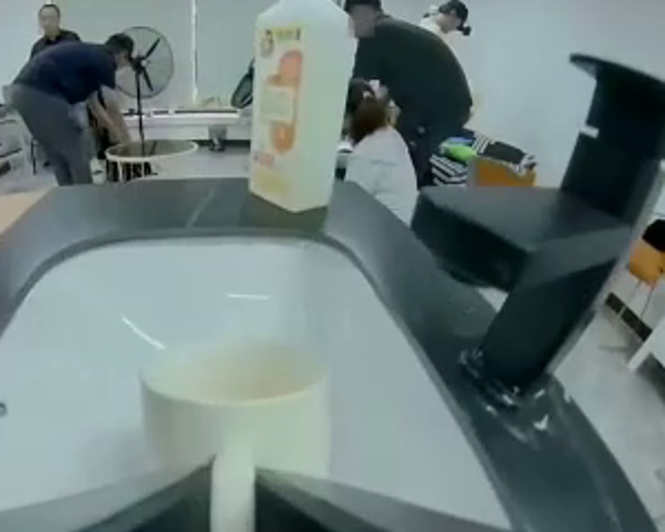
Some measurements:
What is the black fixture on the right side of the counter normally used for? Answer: It is a faucet, normally used for running water into the basin.
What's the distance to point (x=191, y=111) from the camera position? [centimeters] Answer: 363
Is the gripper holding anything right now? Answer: Yes, it appears to be holding a pale mug by its handle.
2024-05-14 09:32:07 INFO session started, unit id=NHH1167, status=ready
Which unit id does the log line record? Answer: The unit id in the log line is NHH1167.
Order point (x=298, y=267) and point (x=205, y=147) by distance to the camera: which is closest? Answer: point (x=298, y=267)
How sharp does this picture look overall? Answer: Soft and somewhat blurry
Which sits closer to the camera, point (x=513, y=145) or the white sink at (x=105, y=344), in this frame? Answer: white sink at (x=105, y=344)
